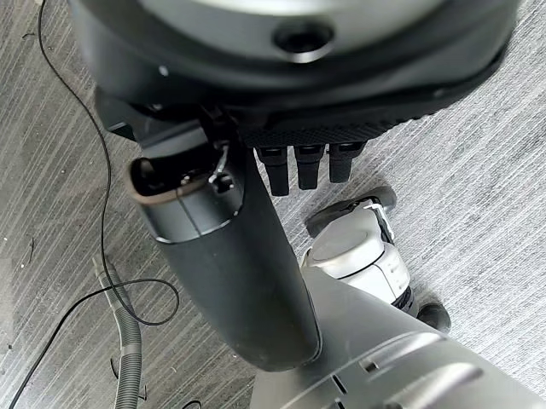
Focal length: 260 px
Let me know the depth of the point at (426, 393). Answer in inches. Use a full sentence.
The camera sees the point at (426, 393) at a depth of 3.9 in.
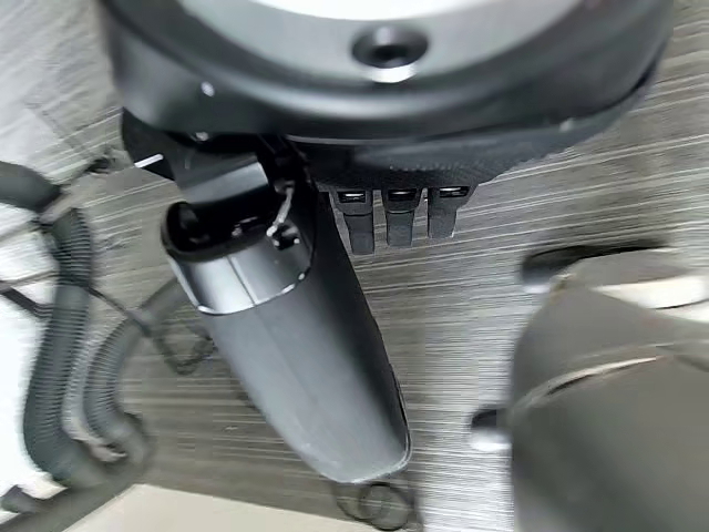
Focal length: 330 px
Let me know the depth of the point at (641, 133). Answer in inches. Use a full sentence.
The camera sees the point at (641, 133) at a depth of 19.4 in.
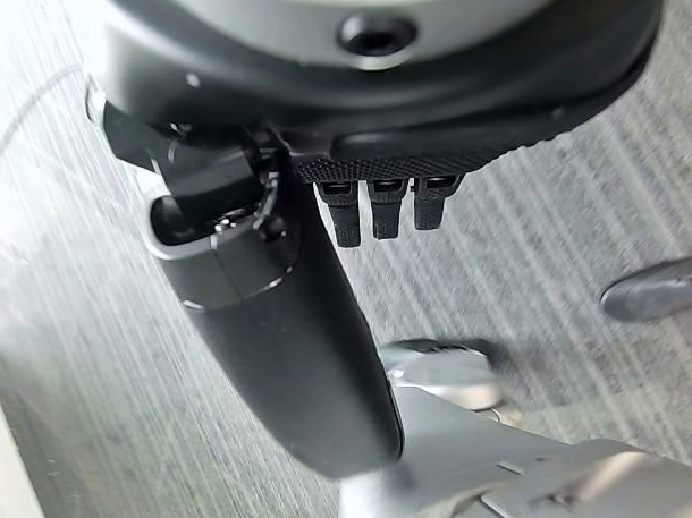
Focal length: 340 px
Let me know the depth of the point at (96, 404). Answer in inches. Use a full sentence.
The camera sees the point at (96, 404) at a depth of 42.7 in.
